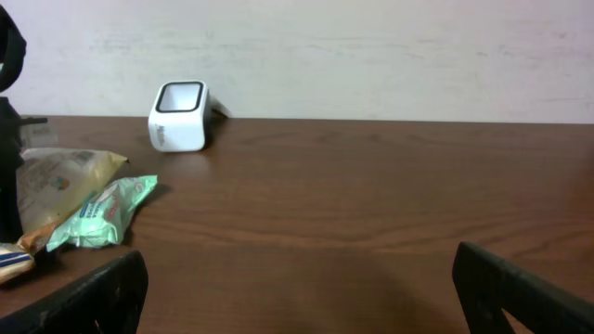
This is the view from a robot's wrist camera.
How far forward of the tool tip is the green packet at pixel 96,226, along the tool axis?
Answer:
The forward offset of the green packet at pixel 96,226 from the gripper's fingertips along the approach axis is 17.8 cm.
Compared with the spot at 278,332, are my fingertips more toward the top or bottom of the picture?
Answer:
The fingertips are nearer the top of the picture than the spot at 278,332.
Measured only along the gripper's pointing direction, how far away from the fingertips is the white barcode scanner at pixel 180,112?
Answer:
Only counting the approach direction, the white barcode scanner at pixel 180,112 is forward of the fingertip plane by 39.4 cm.
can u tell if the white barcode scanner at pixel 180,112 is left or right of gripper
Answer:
To line up with the white barcode scanner at pixel 180,112, the gripper must shift left.
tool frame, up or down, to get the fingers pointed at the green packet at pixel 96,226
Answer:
For pointing at the green packet at pixel 96,226, the required vertical shift in the gripper's own frame is down.
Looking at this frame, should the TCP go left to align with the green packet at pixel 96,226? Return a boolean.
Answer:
true
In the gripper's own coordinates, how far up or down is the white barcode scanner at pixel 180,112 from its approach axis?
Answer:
For the arm to point straight at the white barcode scanner at pixel 180,112, its up/down shift in the gripper's own frame is 5.0 cm down.
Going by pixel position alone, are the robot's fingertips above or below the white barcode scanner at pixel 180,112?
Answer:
The robot's fingertips appear below the white barcode scanner at pixel 180,112 in the image.
